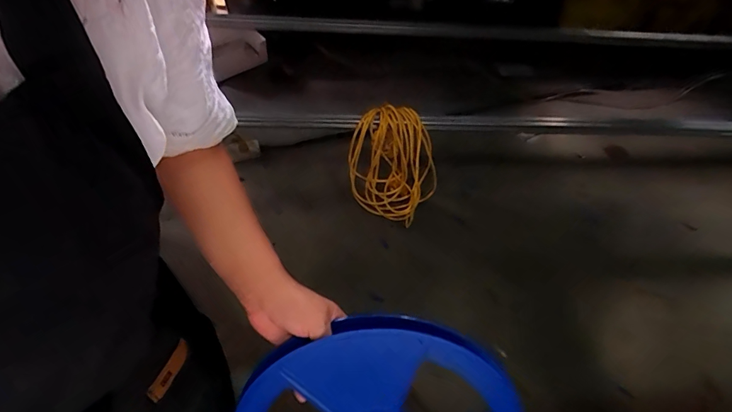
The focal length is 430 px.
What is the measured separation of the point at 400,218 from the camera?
1.48 meters

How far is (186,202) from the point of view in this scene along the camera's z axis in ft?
1.38

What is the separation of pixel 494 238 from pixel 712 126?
728 mm

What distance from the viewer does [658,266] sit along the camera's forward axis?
1.47 m

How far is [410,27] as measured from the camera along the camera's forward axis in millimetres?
1941

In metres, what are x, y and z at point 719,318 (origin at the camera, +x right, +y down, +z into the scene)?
(1.110, 0.354, 1.345)

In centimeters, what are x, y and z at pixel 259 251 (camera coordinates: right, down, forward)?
(-10.8, 4.6, 43.3)

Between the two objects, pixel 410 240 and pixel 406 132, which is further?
pixel 410 240

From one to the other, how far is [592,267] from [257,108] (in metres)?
1.52

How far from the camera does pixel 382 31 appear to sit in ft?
6.48

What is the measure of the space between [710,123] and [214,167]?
1470 millimetres

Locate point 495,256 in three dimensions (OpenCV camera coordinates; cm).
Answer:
(46.5, 18.2, 153.5)

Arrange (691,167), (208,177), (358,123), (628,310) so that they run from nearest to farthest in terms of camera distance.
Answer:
(208,177) < (358,123) < (628,310) < (691,167)

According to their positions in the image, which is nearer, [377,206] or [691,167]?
[377,206]

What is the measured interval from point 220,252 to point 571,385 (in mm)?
1303

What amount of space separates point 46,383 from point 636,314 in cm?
165.9

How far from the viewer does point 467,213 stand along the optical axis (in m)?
1.63

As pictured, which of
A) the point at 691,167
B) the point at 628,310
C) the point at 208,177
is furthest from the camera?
the point at 691,167

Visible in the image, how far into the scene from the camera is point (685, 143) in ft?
4.81

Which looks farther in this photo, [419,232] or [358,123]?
[419,232]

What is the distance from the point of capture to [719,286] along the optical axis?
4.521 ft

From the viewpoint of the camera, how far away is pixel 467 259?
58.82 inches

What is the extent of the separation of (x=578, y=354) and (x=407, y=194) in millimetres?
773
